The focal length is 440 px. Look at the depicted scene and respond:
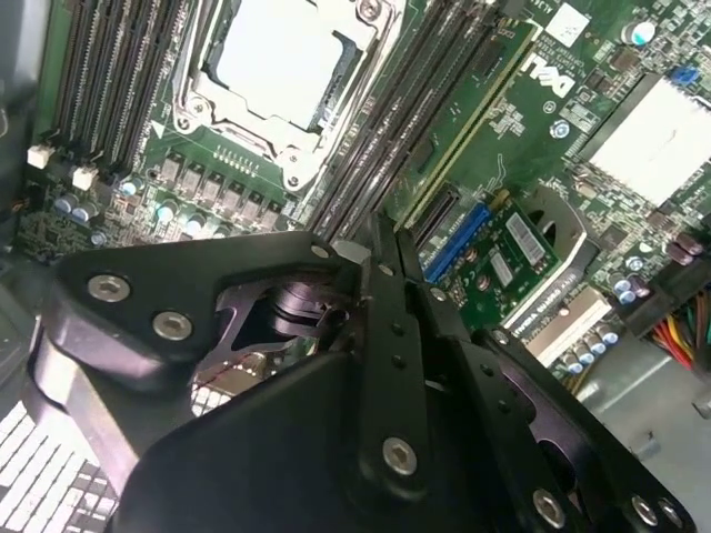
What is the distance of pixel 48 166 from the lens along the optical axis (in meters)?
0.20

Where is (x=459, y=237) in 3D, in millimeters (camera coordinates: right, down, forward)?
(52, -13, 219)

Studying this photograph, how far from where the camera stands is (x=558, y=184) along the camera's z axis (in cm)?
21.0

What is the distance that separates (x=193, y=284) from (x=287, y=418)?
0.103 feet

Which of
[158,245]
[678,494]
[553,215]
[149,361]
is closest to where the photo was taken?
[149,361]

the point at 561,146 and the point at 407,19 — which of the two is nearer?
the point at 407,19

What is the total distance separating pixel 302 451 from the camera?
65mm

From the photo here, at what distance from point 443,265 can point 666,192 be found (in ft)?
0.34

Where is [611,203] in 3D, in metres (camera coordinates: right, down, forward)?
(0.126, -0.029, 0.214)

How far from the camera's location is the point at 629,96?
0.609ft

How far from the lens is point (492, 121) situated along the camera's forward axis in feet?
0.64

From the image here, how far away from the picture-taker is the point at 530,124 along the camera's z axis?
0.20m

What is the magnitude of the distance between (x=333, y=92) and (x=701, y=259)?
7.65 inches

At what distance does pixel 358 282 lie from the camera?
123mm

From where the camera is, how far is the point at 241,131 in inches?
7.78

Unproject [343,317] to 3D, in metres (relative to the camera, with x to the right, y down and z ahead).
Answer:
(-0.003, 0.014, 0.115)

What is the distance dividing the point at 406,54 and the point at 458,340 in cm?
12.9

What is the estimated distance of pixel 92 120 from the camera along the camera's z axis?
198mm

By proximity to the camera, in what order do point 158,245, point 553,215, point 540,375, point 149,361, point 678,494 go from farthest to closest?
point 678,494
point 553,215
point 540,375
point 158,245
point 149,361

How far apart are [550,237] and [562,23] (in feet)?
0.28

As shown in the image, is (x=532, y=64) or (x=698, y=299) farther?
(x=698, y=299)

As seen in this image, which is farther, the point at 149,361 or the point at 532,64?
the point at 532,64

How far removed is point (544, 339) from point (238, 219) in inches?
7.14
